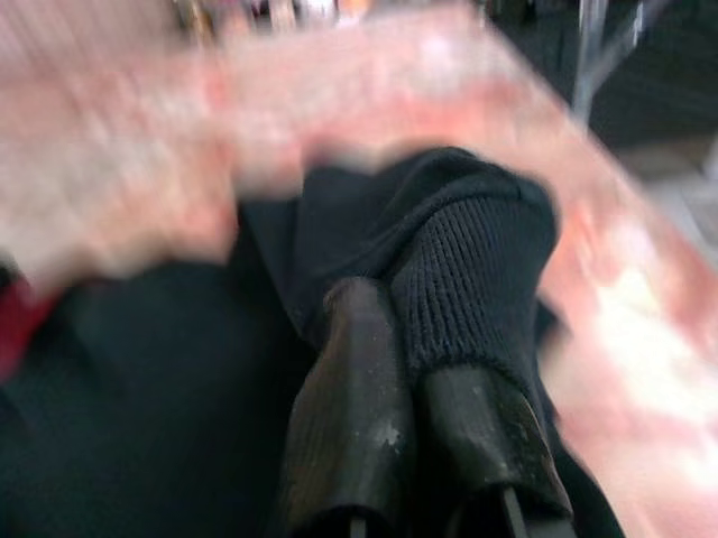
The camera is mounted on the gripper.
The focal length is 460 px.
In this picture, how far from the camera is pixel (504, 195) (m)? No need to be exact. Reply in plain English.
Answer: Pixel (504, 195) sits 0.11 m from the camera.
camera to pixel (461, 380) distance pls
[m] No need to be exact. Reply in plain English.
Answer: The camera depth at pixel (461, 380) is 0.06 m.
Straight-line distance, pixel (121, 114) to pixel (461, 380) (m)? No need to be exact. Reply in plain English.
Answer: The direct distance between pixel (121, 114) and pixel (461, 380) works out to 0.56 m.
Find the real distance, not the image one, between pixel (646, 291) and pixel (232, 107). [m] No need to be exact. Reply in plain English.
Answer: distance from pixel (646, 291) to pixel (232, 107) is roughly 0.41 m
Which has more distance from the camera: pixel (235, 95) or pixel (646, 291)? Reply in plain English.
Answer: Ranking pixel (646, 291) and pixel (235, 95) by depth, the farther comes out as pixel (235, 95).
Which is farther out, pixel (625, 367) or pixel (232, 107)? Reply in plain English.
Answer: For pixel (625, 367) versus pixel (232, 107), the deeper object is pixel (232, 107).
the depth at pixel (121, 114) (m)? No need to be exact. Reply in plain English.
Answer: In this image, the depth of pixel (121, 114) is roughly 0.51 m.
